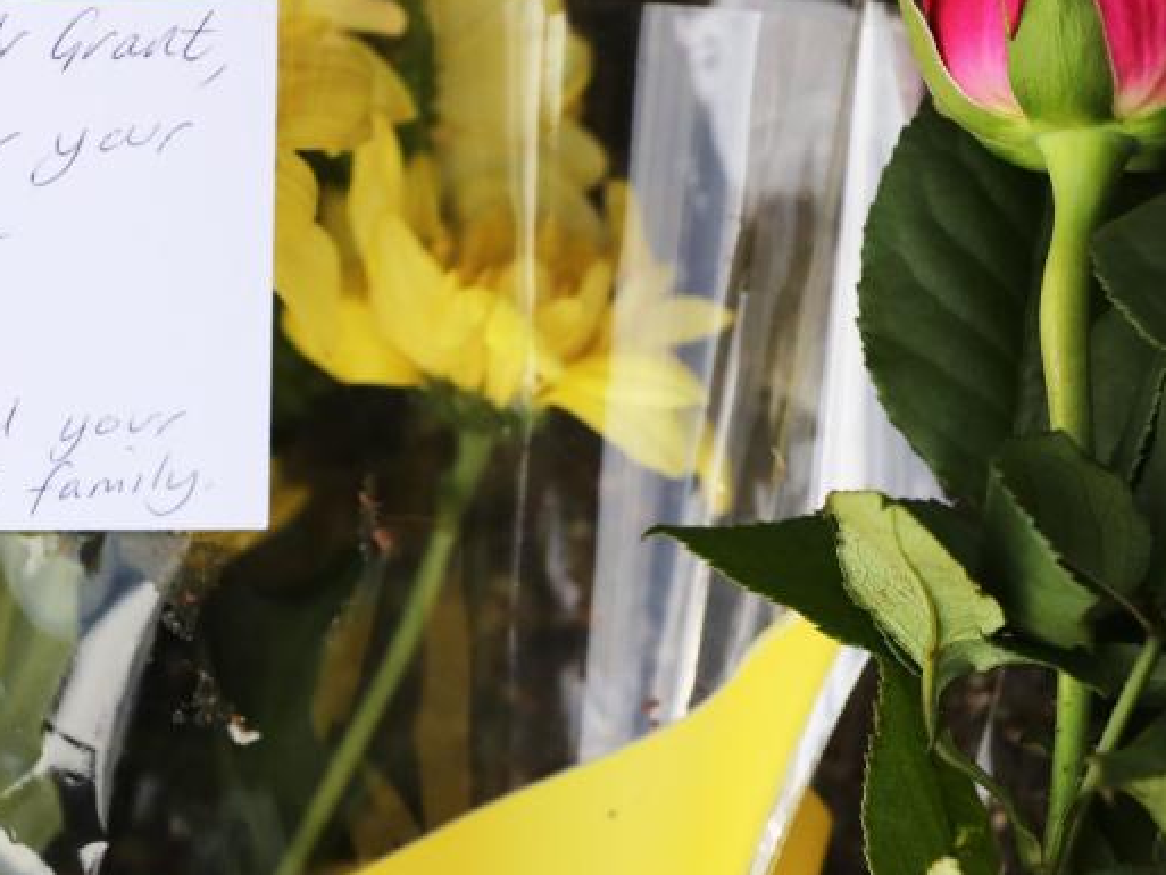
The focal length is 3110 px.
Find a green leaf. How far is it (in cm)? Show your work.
Location: (948, 298)
Endpoints: (948, 121), (953, 498)
Span in pixels = √((953 − 948)² + (498 − 121)²) = 377 px
Actual span ≈ 4.8 cm
Depth = focal length × actual span ÷ span in pixels = 3110 × 4.8 ÷ 377 = 39.6 cm
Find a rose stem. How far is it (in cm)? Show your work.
Location: (1073, 396)
Endpoints: (1060, 867), (1073, 130)
Span in pixels = √((1073 − 1060)² + (867 − 130)²) = 737 px
Actual span ≈ 9.0 cm
Depth = focal length × actual span ÷ span in pixels = 3110 × 9.0 ÷ 737 = 38.0 cm
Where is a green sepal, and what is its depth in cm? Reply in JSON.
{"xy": [1062, 30], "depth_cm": 36.1}
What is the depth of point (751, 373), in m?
0.466
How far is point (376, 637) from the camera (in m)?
0.467
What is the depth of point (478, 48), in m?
0.459
